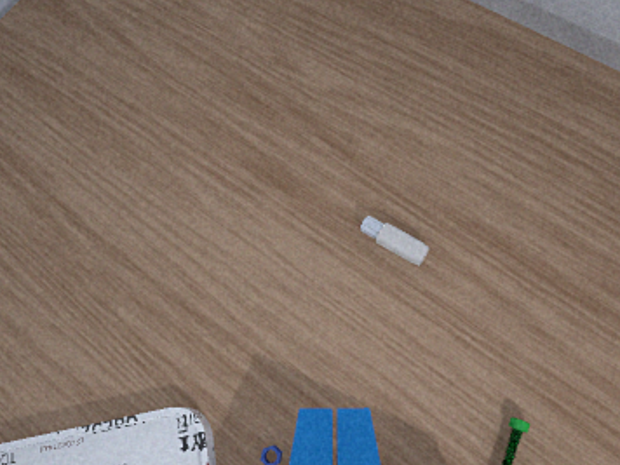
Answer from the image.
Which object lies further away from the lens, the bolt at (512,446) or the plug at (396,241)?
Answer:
The plug is more distant.
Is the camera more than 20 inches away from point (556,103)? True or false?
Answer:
false
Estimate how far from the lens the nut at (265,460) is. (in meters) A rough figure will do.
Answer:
Roughly 0.30 meters.
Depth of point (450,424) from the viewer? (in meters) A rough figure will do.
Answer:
Point (450,424) sits about 0.29 meters away.
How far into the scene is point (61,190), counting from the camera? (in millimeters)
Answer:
Close to 425 millimeters.
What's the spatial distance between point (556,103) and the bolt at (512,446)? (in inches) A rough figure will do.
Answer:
My estimate is 10 inches.
